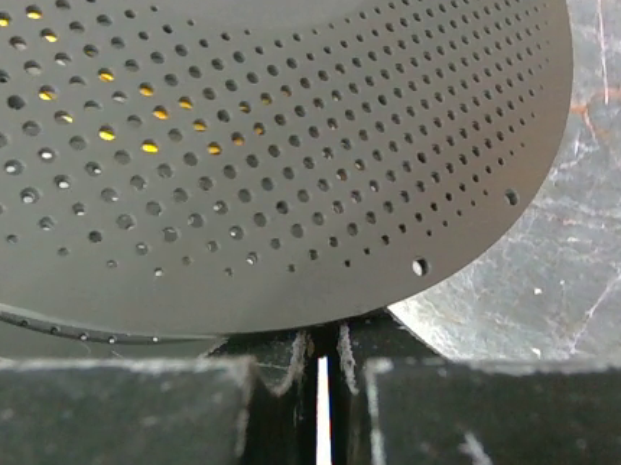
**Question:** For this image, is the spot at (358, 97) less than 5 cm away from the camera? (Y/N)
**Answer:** N.

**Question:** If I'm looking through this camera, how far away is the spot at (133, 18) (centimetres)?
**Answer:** ~9.8 cm.

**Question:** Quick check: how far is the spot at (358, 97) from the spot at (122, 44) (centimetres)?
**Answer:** ~4.6 cm.

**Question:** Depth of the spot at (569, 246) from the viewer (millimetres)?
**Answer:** ~247 mm.

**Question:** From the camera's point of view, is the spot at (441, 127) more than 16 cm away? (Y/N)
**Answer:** N.

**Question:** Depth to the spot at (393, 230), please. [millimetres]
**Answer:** ~107 mm.

